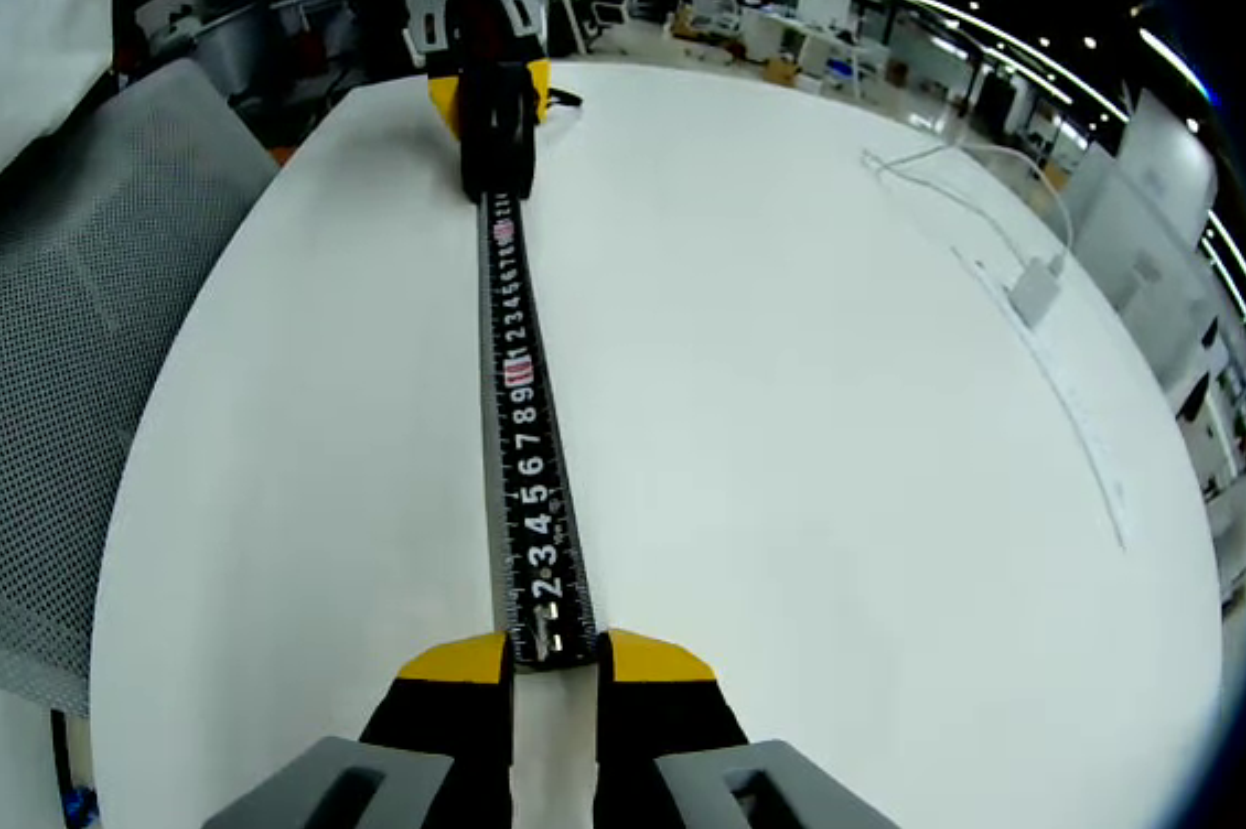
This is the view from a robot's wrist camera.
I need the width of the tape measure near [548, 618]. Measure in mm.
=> About 25 mm across.
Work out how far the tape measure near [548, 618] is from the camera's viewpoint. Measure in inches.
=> Somewhere near 4.6 in.
